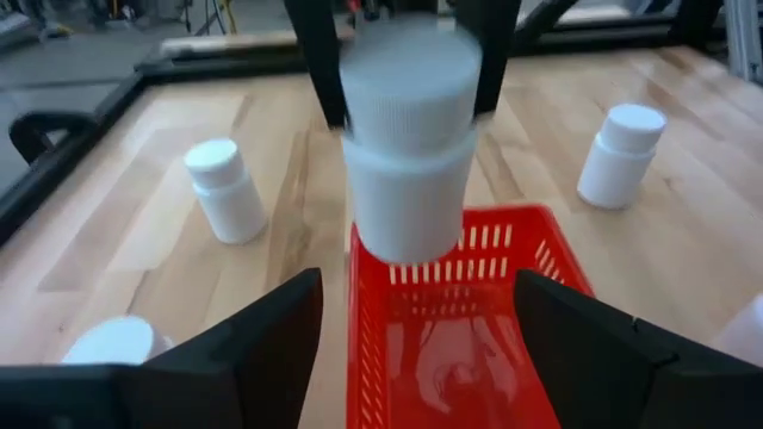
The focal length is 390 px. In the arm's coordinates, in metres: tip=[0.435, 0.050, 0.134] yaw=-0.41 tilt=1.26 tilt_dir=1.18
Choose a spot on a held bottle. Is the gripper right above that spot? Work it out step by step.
Held bottle: pixel (408, 148)
Spot straight below the gripper: below the picture
Gap right in the picture ≈ -0.001 m
Gap up in the picture ≈ 0.008 m
Picture right, in the arm's axes = (cos(yaw), sin(yaw)) = (cos(-0.41), sin(-0.41)) = (0.917, -0.399)
Picture up, in the arm's axes = (-sin(yaw), cos(yaw)) = (0.399, 0.917)
Move = gap right * picture right + gap up * picture up = -0.001 * (0.917, -0.399) + 0.008 * (0.399, 0.917) = (0.002, 0.008) m
Target = tip + move = (0.435, 0.050) + (0.002, 0.008) = (0.437, 0.058) m
Distance to move = sqrt(0.002^2 + 0.008^2) = 0.008 m
Lined up (within 0.02 m)? 0.008 < 0.02, so yes
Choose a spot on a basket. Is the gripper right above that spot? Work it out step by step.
Basket: pixel (560, 255)
Spot straight below the gripper: below the picture
Gap right in the picture ≈ 0.075 m
Gap up in the picture ≈ 0.069 m
Picture right, in the arm's axes = (cos(yaw), sin(yaw)) = (cos(-0.41), sin(-0.41)) = (0.917, -0.399)
Picture up, in the arm's axes = (-sin(yaw), cos(yaw)) = (0.399, 0.917)
Move = gap right * picture right + gap up * picture up = 0.075 * (0.917, -0.399) + 0.069 * (0.399, 0.917) = (0.096, 0.033) m
Target = tip + move = (0.435, 0.050) + (0.096, 0.033) = (0.531, 0.083) m
Distance to move = sqrt(0.096^2 + 0.033^2) = 0.102 m
Lined up (within 0.02 m)? 0.102 >= 0.02, so no
